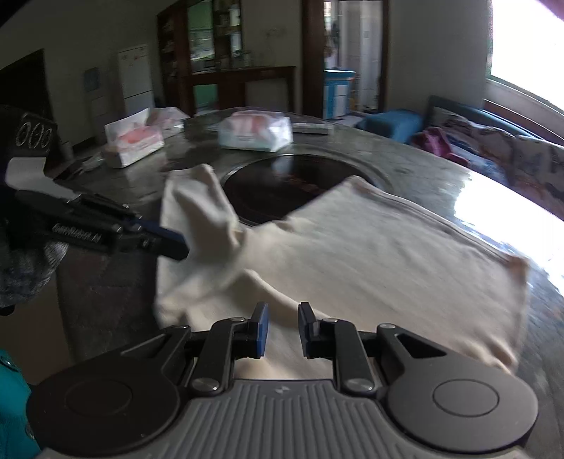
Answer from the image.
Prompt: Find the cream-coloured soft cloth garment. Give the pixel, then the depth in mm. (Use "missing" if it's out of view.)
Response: <370, 254>, 251 mm

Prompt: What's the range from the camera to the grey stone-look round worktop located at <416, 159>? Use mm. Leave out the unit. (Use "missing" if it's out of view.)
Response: 473

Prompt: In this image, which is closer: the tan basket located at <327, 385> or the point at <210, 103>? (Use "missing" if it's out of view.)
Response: missing

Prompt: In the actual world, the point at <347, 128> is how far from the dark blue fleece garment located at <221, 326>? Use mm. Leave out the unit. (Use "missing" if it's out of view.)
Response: missing

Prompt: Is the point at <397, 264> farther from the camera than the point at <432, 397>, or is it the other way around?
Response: point at <397, 264>

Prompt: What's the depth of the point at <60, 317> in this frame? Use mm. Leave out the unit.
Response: 197

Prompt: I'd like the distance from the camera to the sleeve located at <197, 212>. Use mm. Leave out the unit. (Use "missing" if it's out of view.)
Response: 311

